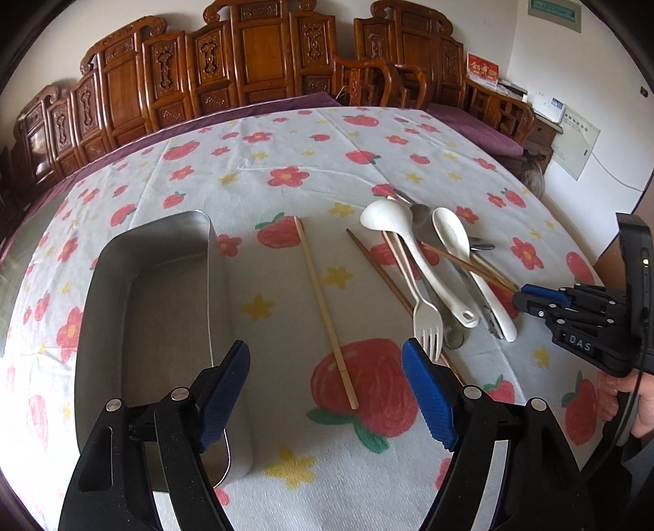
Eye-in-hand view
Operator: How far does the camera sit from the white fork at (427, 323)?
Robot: 17.2 cm
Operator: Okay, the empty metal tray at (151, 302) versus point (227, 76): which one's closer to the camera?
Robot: the empty metal tray at (151, 302)
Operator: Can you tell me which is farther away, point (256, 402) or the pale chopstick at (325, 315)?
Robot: the pale chopstick at (325, 315)
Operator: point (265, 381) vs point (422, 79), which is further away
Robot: point (422, 79)
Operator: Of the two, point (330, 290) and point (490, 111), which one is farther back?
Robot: point (490, 111)
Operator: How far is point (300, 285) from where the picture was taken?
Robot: 21.3 cm
